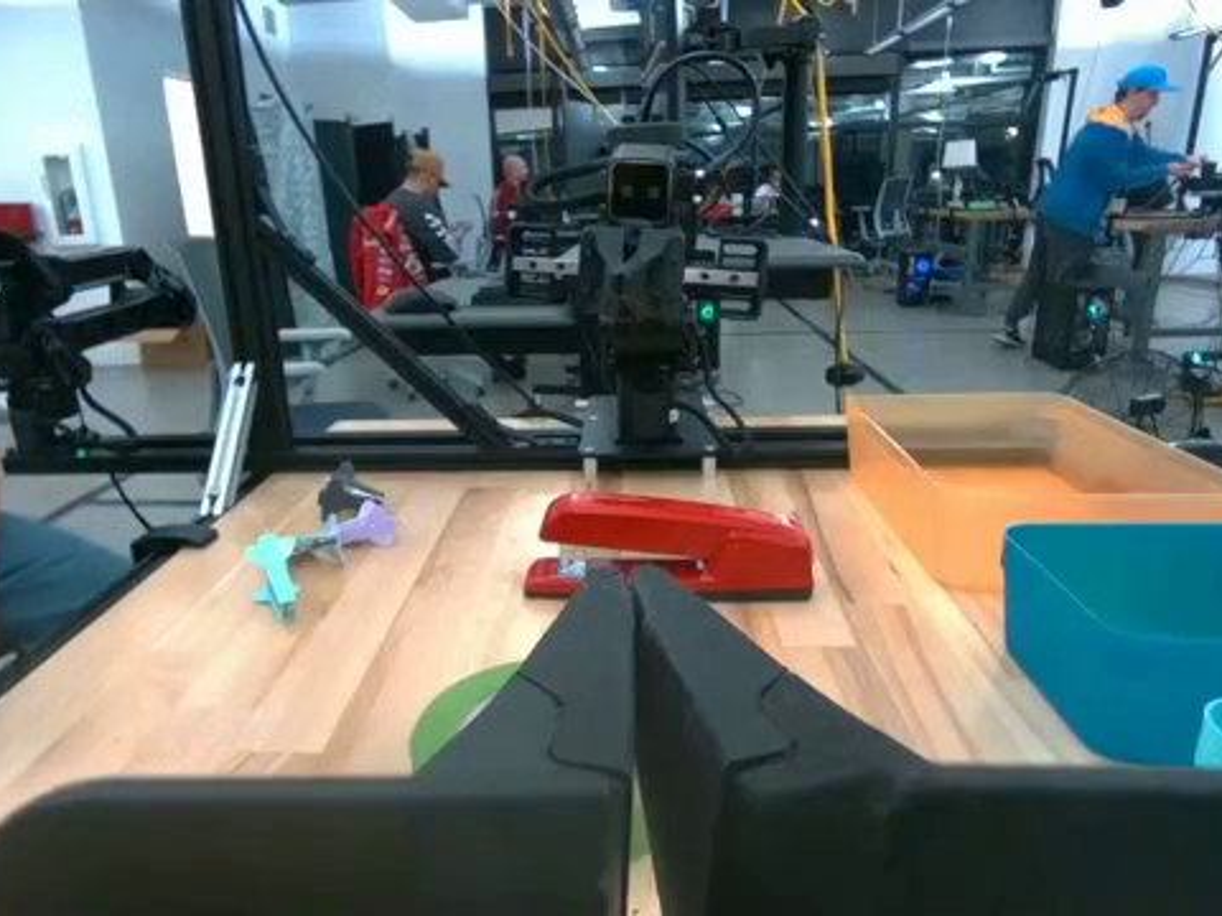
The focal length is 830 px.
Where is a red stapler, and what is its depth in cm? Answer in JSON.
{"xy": [742, 548], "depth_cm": 51.4}
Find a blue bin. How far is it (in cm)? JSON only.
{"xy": [1159, 639], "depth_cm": 33.7}
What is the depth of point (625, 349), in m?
0.72
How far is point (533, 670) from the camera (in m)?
0.07
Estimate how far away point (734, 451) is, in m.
0.77
